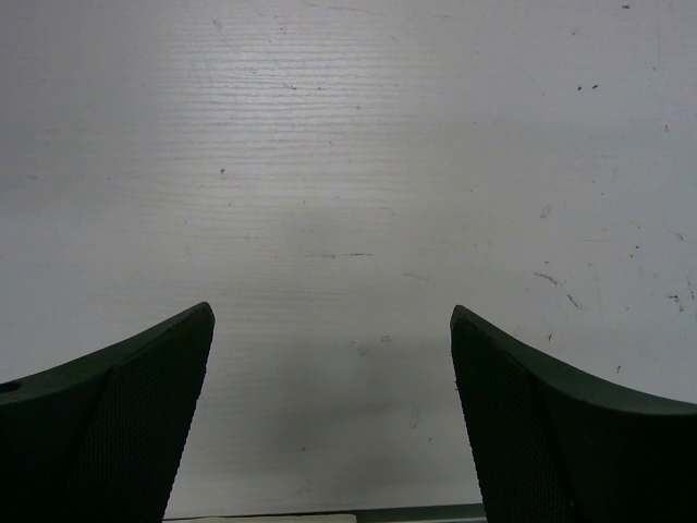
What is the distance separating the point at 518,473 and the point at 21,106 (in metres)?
0.278

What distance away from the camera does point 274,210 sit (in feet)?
0.779

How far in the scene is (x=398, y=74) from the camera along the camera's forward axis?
23.5 centimetres

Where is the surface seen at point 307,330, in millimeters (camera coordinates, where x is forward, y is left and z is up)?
(246, 24, -36)

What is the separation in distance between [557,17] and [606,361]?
0.674 feet

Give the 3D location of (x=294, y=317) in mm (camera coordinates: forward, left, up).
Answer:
(245, 31, -28)

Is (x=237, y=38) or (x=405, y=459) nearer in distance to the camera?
(x=237, y=38)

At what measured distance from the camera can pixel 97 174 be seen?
228 millimetres

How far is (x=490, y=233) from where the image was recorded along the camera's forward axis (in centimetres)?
24.9

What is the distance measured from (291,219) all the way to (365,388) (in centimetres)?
10.8

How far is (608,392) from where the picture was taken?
0.247 feet

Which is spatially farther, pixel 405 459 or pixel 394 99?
pixel 405 459

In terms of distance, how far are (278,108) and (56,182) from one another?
0.413 ft

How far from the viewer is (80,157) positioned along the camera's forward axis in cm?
22.6

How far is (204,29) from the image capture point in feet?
0.738

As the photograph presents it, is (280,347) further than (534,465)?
Yes

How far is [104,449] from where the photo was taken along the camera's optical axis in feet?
0.277

